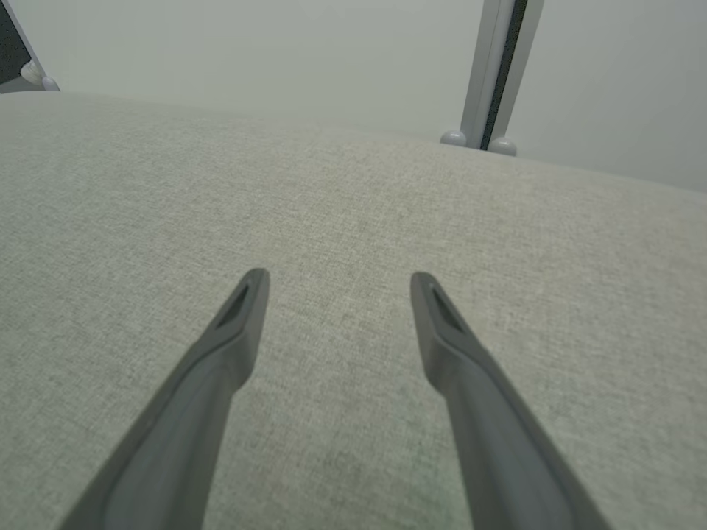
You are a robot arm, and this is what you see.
Q: how far is the point at (599, 356) from the post at (493, 73) in real life
(A) 0.462 m
(B) 0.889 m
A: (A) 0.462 m
Q: What depth does the camera see the post at (493, 73) at?
(A) 4.840 m
(B) 0.483 m
(C) 2.245 m
(D) 1.041 m
A: (B) 0.483 m
Q: How far is the point at (571, 108) from where the picture was taken?
(A) 0.852 m
(B) 0.467 m
A: (B) 0.467 m
Q: How much extra depth does the point at (495, 73) have over the point at (698, 495)?
(A) 0.125 m
(B) 0.218 m
(C) 0.379 m
A: (C) 0.379 m
Q: Estimate how far from the lens the point at (599, 356) is.
(A) 0.137 m
(B) 0.066 m
A: (A) 0.137 m
Q: In this photo, does the point at (303, 244) lie less than 0.075 m from the point the shot was taken from?
(A) Yes
(B) No
A: (B) No
Q: Is distance camera to the point at (204, 66) smaller than 0.3 m?
(A) No
(B) Yes
A: (A) No
